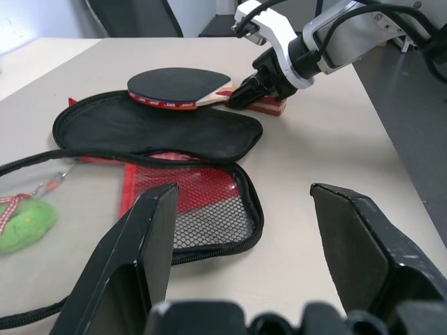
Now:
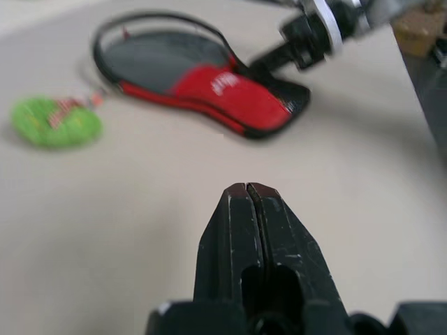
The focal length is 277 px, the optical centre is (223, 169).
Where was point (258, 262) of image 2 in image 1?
on the gripper
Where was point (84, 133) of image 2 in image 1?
[35, 228]
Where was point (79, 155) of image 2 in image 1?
[32, 256]
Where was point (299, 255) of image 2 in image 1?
on the gripper
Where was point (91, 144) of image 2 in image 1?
[44, 238]
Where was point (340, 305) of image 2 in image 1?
on the gripper
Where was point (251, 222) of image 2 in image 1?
on the gripper
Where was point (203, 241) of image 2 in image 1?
on the gripper
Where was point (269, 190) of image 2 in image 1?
on the gripper
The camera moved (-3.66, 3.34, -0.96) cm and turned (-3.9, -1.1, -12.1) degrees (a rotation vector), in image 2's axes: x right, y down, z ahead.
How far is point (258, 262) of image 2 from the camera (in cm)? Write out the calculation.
In image 1: it moves with the camera, so can't triangulate
Depth ≈ 6.1 cm
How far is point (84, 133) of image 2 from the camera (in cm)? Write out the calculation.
In image 1: (35, 228)
Lens distortion: small
With the camera's turn undone = (35, 228) rotated by (3.9, 1.1, 12.1) degrees = (38, 169)
Parallax in x = 38 - 84 = -46 px
Pixels from centre = 38 - 223 = -185 px
Depth = (focal length * move right - pixels from centre * move ahead) / parallax = (277 * (-3.66) - (-185) * (-0.96)) / (-46) = (-1013.82 - 177.6) / (-46) = -1191.42 / (-46) = 25.9 cm
